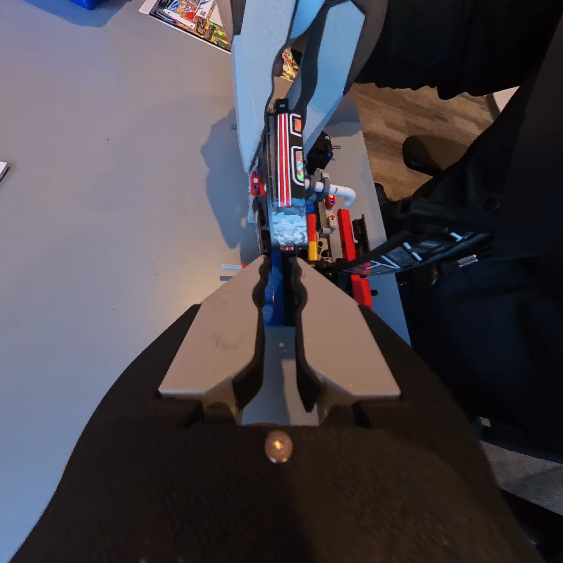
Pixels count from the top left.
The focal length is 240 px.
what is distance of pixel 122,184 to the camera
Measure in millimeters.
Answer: 200mm
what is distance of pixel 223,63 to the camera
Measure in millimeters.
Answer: 292mm
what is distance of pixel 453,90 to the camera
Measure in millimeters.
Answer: 322mm
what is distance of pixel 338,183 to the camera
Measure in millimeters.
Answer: 287mm
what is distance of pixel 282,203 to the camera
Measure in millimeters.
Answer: 141mm
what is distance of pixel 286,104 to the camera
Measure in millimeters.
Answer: 138mm
